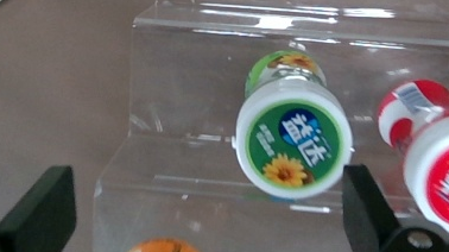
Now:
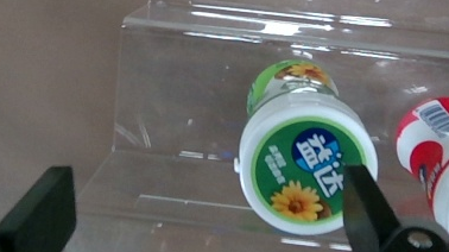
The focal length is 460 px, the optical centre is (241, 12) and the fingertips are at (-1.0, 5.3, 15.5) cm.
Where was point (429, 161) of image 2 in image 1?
[402, 134]
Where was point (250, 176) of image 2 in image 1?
[244, 151]
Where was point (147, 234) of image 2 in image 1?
[163, 204]
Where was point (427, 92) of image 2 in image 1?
[407, 74]
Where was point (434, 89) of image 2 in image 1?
[412, 72]
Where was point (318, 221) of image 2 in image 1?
[304, 187]
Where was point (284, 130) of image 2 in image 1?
[272, 111]
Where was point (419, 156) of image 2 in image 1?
[396, 131]
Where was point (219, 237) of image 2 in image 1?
[222, 203]
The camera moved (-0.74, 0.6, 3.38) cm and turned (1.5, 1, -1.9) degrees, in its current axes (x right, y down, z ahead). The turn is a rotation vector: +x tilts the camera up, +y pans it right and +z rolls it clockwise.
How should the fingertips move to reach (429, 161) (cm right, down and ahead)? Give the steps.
Match in image 1: (402, 134)
Lens distortion: small
With the camera's turn undone = (402, 134) rotated by (-1.5, -1, 1.9) degrees = (390, 151)
Disparity in x = 390 − 429 = -39 px
Pixels from centre = 390 − 241 = 149 px
Depth = (focal length × move right − pixels from centre × move ahead) ÷ disparity = (460 × (-0.74) − 149 × 3.38) ÷ (-39) = (-340.4 − 503.62) ÷ (-39) = -844.02 ÷ (-39) = 21.6 cm
Right of the camera = (x − centre x) × depth ÷ focal length = (429 − 241) × 21.6 ÷ 460 = 8.8 cm
Down from the camera = (y − centre y) × depth ÷ focal length = (161 − 12) × 21.6 ÷ 460 = 7.0 cm
Offset = (right, down, depth) − fingertips = (8.8, 7.0, 21.6) − (-1.0, 5.3, 15.5) = (9.8, 1.7, 6.1) cm
If I closed now, would that point be between the fingertips? no
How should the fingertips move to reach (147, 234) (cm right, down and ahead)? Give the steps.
Match in image 1: (163, 204)
Lens distortion: small
With the camera's turn undone = (163, 204) rotated by (-1.5, -1, 1.9) degrees = (147, 216)
Disparity in y = 216 − 234 = -18 px
Pixels from centre = 216 − 12 = 204 px
Depth = (focal length × move down − pixels from centre × move ahead) ÷ disparity = (460 × 0.6 − 204 × 3.38) ÷ (-18) = (276 − 689.52) ÷ (-18) = -413.52 ÷ (-18) = 23.0 cm
Right of the camera = (x − centre x) × depth ÷ focal length = (147 − 241) × 23.0 ÷ 460 = -4.7 cm
Down from the camera = (y − centre y) × depth ÷ focal length = (234 − 12) × 23.0 ÷ 460 = 11.1 cm
Offset = (right, down, depth) − fingertips = (-4.7, 11.1, 23.0) − (-1.0, 5.3, 15.5) = (-3.7, 5.8, 7.5) cm
If I closed now, would that point be between the fingertips? no
